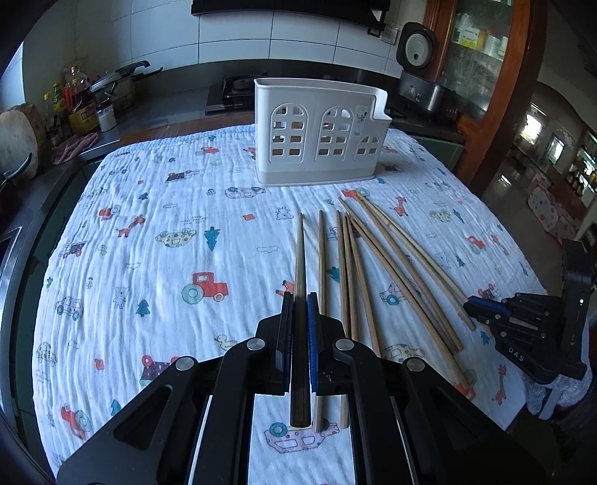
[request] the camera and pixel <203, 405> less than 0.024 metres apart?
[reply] no
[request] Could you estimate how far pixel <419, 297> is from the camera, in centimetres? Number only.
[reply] 20.9
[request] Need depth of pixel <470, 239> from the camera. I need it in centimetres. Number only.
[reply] 28.9
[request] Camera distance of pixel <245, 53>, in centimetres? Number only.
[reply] 75.9
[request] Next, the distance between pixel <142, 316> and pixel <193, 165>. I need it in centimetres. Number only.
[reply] 25.9
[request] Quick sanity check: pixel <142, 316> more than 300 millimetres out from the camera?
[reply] no
